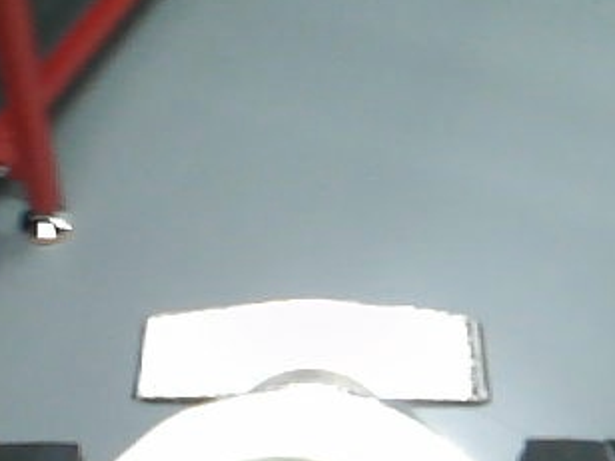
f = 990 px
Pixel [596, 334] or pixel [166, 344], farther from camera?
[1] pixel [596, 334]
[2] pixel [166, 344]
1

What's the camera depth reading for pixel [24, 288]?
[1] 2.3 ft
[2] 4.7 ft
2

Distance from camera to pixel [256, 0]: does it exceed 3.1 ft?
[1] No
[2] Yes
2

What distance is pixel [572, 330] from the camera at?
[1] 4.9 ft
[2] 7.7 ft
1

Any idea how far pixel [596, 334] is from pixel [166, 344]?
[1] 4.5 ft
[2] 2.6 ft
1

